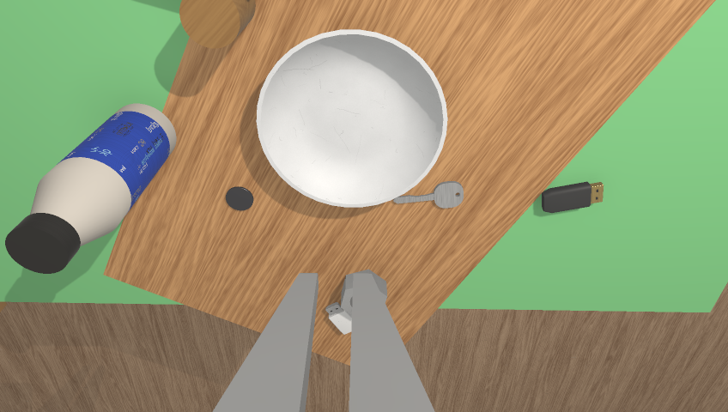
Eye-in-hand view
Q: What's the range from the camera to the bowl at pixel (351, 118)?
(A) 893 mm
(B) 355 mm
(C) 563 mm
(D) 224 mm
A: (B)
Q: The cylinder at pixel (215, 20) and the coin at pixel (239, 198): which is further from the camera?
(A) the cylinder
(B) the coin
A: (B)
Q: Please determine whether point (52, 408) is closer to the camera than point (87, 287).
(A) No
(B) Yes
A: (A)
